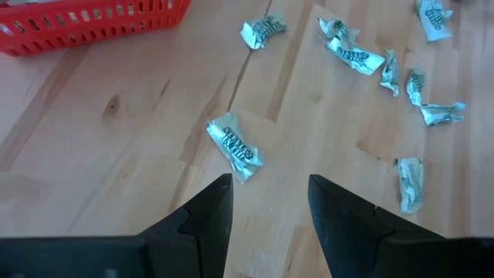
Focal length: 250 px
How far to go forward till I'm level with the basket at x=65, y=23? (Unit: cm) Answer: ~8 cm
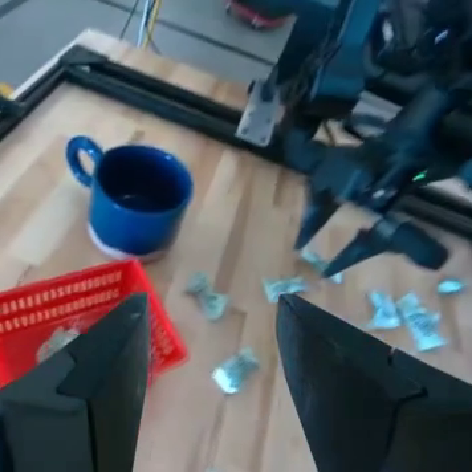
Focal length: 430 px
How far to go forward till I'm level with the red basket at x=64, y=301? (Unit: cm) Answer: ~26 cm
